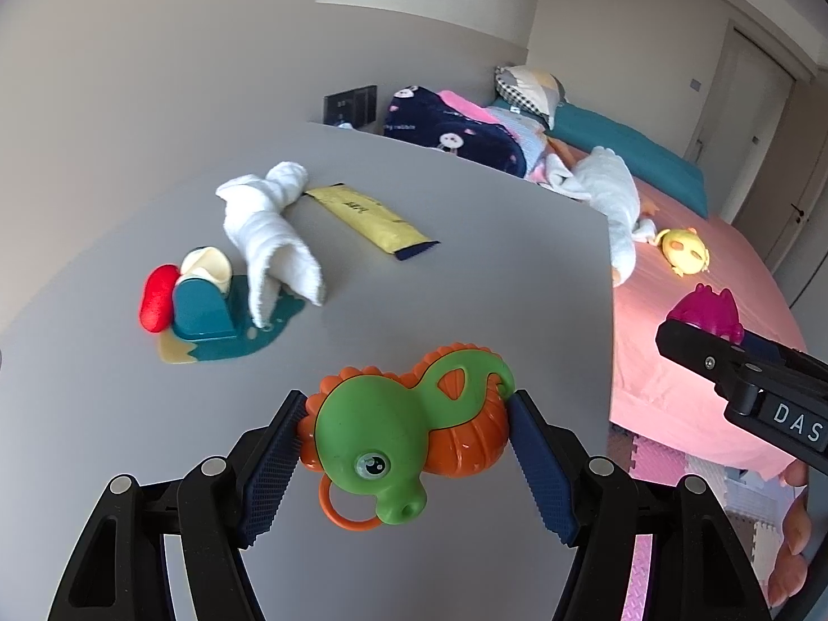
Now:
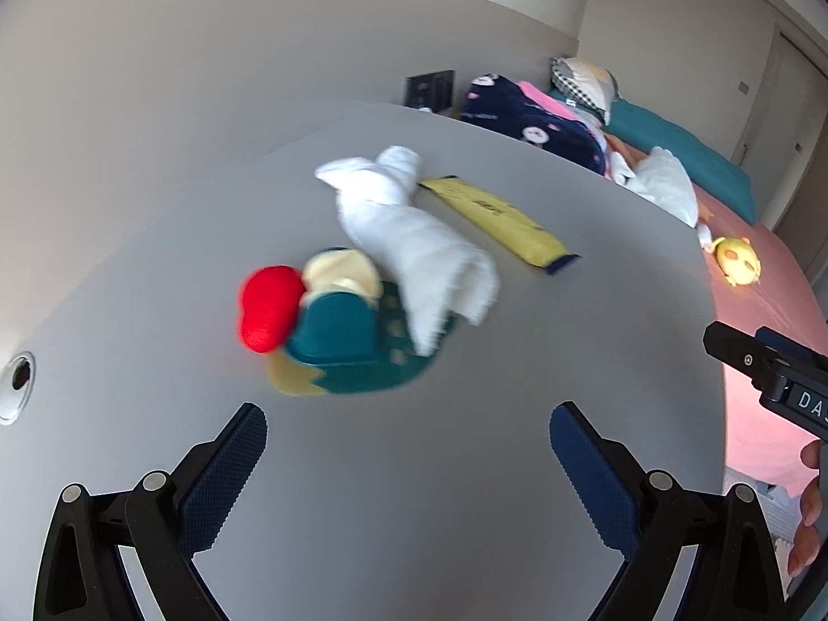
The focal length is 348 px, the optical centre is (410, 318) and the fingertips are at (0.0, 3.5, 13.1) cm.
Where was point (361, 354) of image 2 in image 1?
[225, 331]
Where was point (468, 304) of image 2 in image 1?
[304, 286]
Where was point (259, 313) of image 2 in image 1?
[151, 301]
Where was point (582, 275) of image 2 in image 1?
[444, 260]
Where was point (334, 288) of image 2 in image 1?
[189, 275]
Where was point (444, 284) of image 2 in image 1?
[262, 266]
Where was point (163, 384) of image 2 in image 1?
[89, 362]
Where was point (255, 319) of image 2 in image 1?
[148, 306]
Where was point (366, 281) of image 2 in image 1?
[219, 270]
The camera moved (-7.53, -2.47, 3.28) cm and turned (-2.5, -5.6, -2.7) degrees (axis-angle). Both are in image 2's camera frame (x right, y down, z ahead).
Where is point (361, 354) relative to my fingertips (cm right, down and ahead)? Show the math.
Match in image 1: (225, 331)
Lens distortion: too large to triangulate
Depth by eye: about 16.6 cm
Right of the camera = (x - centre x) * depth / focal length = (361 - 410) * 16.6 / 348 = -2.3 cm
Down from the camera = (y - centre y) * depth / focal length = (354 - 318) * 16.6 / 348 = 1.7 cm
From the fingertips = (right, down, depth) - fingertips = (-2.3, 1.7, 16.6) - (0.0, 3.5, 13.1) = (-2.3, -1.8, 3.5) cm
If I closed now, would that point be between the fingertips? no
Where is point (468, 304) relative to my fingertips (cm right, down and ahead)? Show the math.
Match in image 1: (304, 286)
Lens distortion: small
Without the rotation = (304, 286) rotated by (2.5, 5.6, 2.7) degrees = (342, 267)
Shift in x = 342 - 468 = -126 px
Pixels from centre = 342 - 410 = -68 px
Depth = (focal length * move right - pixels from centre * move ahead) / shift = (348 * (-7.53) - (-68) * 3.28) / (-126) = (-2620.44 - (-223.04)) / (-126) = -2397.4 / (-126) = 19.0 cm
Right of the camera = (x - centre x) * depth / focal length = (468 - 410) * 19.0 / 348 = 3.2 cm
Down from the camera = (y - centre y) * depth / focal length = (304 - 318) * 19.0 / 348 = -0.8 cm
From the fingertips = (right, down, depth) - fingertips = (3.2, -0.8, 19.0) - (0.0, 3.5, 13.1) = (3.2, -4.3, 5.9) cm
If I closed now, would that point be between the fingertips? no
